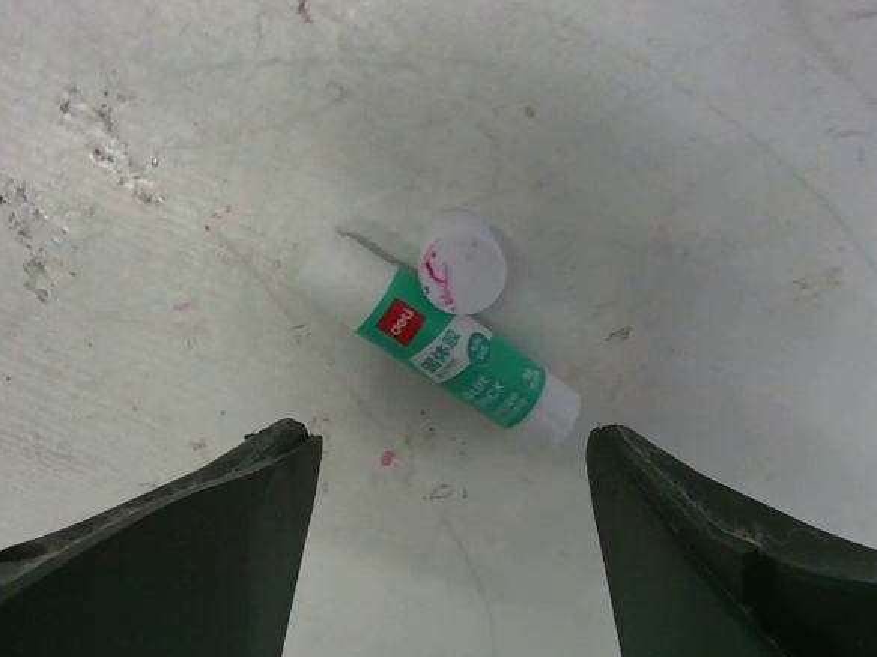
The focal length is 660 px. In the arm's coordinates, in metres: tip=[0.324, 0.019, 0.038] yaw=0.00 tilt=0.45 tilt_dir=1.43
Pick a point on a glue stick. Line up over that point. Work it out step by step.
Glue stick: pixel (363, 289)
Where the gripper would land: (445, 403)
Offset right in the image ≈ -0.019 m
Offset up in the image ≈ 0.030 m
Image right, in the arm's axes = (cos(yaw), sin(yaw)) = (cos(0.00), sin(0.00)) = (1.000, 0.000)
Image up, in the arm's axes = (-sin(yaw), cos(yaw)) = (0.000, 1.000)
Move = offset right * image right + offset up * image up = -0.019 * (1.000, 0.000) + 0.030 * (0.000, 1.000) = (-0.019, 0.030) m
Target = tip + move = (0.324, 0.019) + (-0.019, 0.030) = (0.305, 0.049) m
Distance to move = sqrt((-0.019)^2 + 0.030^2) = 0.036 m
Lined up before the move (within 0.02 m)? 0.036 >= 0.02, so no
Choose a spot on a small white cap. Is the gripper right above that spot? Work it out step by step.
Small white cap: pixel (461, 269)
Where the gripper would land: (445, 403)
Offset right in the image ≈ 0.003 m
Offset up in the image ≈ 0.036 m
Image right, in the arm's axes = (cos(yaw), sin(yaw)) = (cos(0.00), sin(0.00)) = (1.000, 0.000)
Image up, in the arm's axes = (-sin(yaw), cos(yaw)) = (0.000, 1.000)
Move = offset right * image right + offset up * image up = 0.003 * (1.000, 0.000) + 0.036 * (0.000, 1.000) = (0.003, 0.036) m
Target = tip + move = (0.324, 0.019) + (0.003, 0.036) = (0.327, 0.055) m
Distance to move = sqrt(0.003^2 + 0.036^2) = 0.036 m
Lined up (within 0.02 m)? 0.036 >= 0.02, so no
